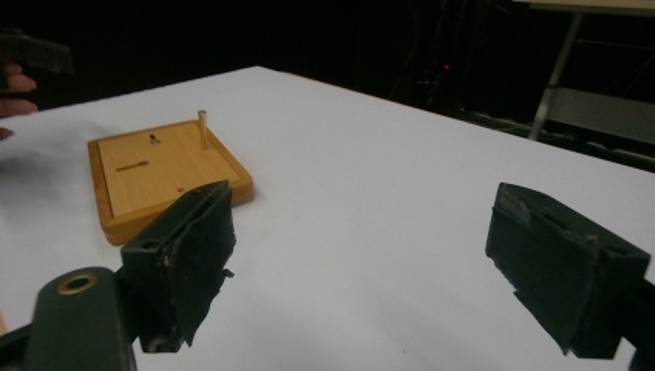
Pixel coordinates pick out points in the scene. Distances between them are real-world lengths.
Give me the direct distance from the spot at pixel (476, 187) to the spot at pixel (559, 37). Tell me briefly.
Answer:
My estimate is 1.80 meters.
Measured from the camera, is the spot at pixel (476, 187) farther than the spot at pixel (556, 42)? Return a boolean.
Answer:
False
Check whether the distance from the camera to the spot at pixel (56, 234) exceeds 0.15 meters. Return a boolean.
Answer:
True
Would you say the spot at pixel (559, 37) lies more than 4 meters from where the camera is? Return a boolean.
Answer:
False
